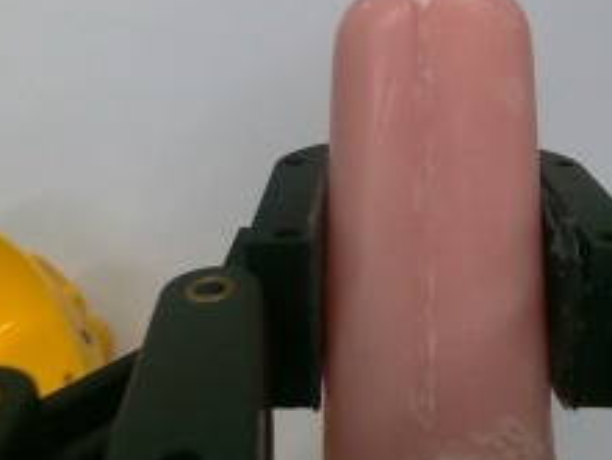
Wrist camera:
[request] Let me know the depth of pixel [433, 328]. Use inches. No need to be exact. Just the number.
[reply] 3
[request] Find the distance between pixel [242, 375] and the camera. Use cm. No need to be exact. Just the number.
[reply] 6
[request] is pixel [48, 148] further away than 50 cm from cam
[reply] no
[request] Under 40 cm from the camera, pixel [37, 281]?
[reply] yes
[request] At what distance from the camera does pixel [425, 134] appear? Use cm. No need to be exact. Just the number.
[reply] 7
